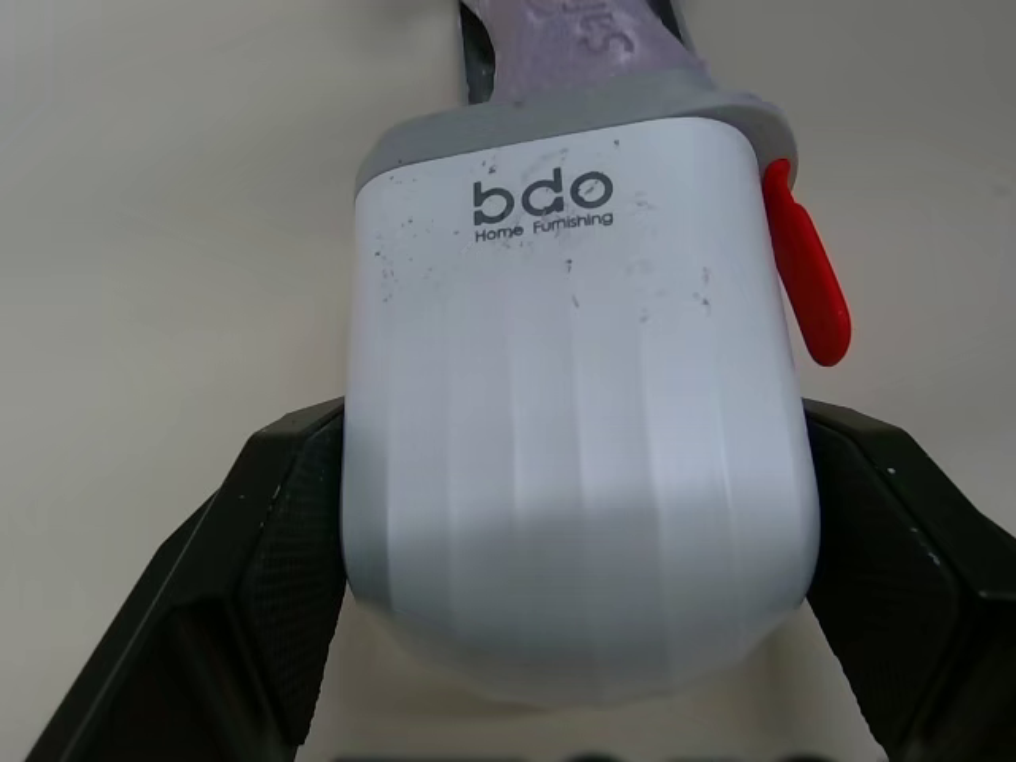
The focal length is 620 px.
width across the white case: 57 mm
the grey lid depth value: 88 mm
